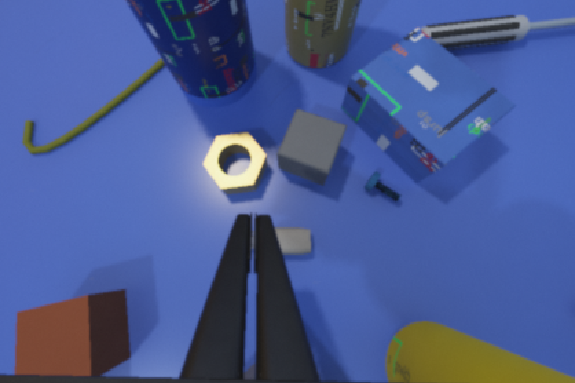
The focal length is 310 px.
forward gap from fingertips along the tool axis to the nut seen at [230, 149]	9.5 cm
forward gap from fingertips along the tool axis to the surface at [175, 232]	6.1 cm
forward gap from fingertips along the tool axis to the bolt seen at [381, 186]	6.8 cm
forward gap from fingertips along the tool axis to the box seen at [422, 104]	7.6 cm
